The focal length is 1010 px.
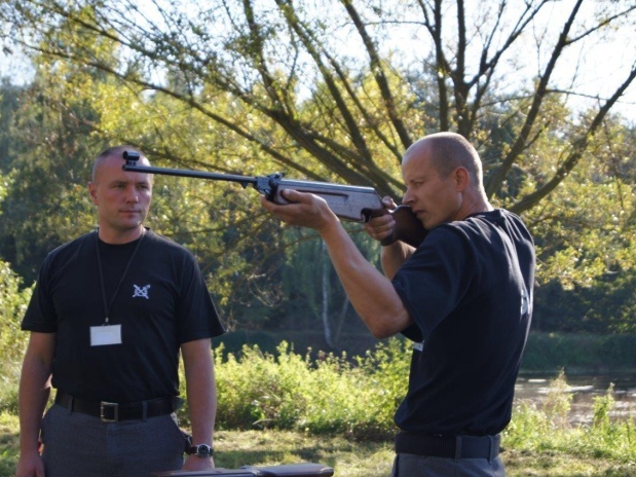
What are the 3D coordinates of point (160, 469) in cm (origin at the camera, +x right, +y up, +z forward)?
(-60, -88, 384)

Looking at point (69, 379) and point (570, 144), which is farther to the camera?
point (570, 144)

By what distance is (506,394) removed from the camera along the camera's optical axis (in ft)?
10.1

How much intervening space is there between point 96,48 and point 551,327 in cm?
3470

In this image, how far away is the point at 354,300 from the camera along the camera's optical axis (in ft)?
8.89

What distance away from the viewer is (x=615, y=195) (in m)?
11.8

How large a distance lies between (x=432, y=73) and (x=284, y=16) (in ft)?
6.04

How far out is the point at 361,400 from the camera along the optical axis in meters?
12.2

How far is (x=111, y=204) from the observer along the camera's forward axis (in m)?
3.95

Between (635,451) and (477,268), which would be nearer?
(477,268)

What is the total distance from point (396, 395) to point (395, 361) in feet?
1.62

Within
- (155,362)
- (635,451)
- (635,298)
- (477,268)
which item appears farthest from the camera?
(635,298)

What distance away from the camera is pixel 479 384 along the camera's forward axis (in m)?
2.95

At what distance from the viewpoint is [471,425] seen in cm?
297

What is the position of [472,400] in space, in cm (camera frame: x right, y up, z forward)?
(45, -48, 296)

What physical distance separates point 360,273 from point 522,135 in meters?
9.01

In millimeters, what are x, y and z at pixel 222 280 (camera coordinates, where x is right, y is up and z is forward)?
(-1281, -558, 13516)

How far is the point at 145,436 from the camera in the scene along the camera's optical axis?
12.6ft

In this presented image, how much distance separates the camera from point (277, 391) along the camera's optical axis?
12780mm

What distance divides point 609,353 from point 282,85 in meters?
30.9

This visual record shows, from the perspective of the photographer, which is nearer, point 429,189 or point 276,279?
point 429,189

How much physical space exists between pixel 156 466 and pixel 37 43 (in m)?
8.73

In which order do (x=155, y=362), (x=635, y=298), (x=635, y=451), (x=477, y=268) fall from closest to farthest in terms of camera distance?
1. (x=477, y=268)
2. (x=155, y=362)
3. (x=635, y=451)
4. (x=635, y=298)
